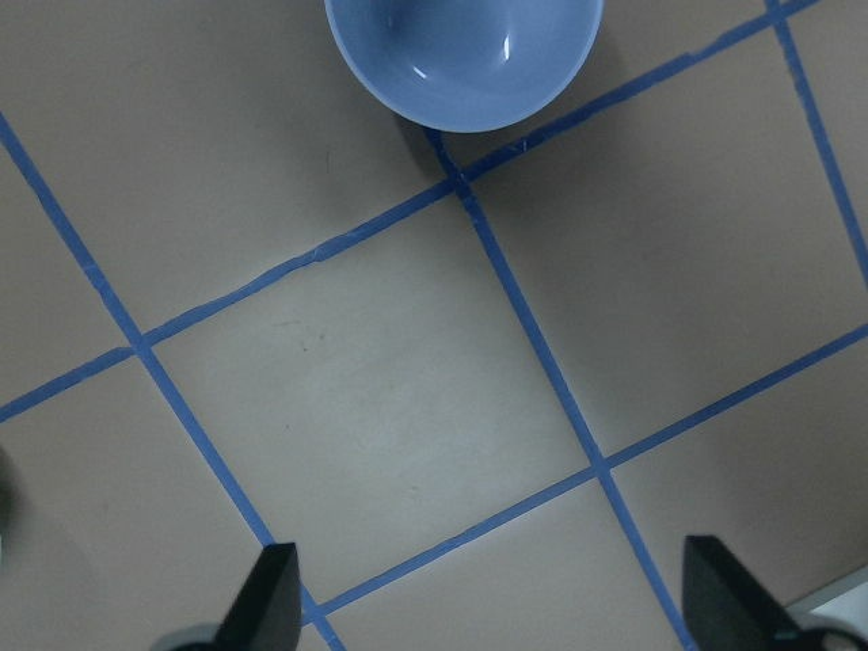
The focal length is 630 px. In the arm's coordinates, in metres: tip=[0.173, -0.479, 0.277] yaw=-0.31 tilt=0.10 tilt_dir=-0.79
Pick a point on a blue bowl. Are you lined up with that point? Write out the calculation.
Blue bowl: pixel (453, 64)
Going straight down, the gripper lands at: (423, 347)
Offset right in the picture: about 0.023 m
Offset up in the picture: about 0.183 m
Picture right, in the arm's axes = (cos(yaw), sin(yaw)) = (cos(-0.31), sin(-0.31)) = (0.952, -0.305)
Picture up, in the arm's axes = (-sin(yaw), cos(yaw)) = (0.305, 0.952)
Move = offset right * picture right + offset up * picture up = 0.023 * (0.952, -0.305) + 0.183 * (0.305, 0.952) = (0.078, 0.167) m
Goal = tip + move = (0.173, -0.479) + (0.078, 0.167) = (0.251, -0.312) m
Length of the move = sqrt(0.078^2 + 0.167^2) = 0.184 m
Lined up (within 0.02 m)? 0.184 >= 0.02, so no
